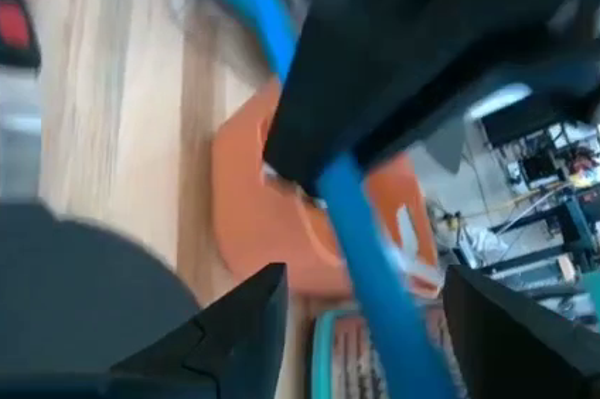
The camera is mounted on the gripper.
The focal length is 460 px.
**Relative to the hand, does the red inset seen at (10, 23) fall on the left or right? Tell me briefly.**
Left, no doubt.

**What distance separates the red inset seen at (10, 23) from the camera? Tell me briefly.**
Approximately 20.3 cm.

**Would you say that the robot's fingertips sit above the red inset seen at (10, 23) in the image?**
No.

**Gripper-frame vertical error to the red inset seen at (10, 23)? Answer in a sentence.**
The gripper should go 5.9 cm up.

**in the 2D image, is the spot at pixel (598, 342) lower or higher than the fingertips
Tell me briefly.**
The spot at pixel (598, 342) is lower in the 2D image.

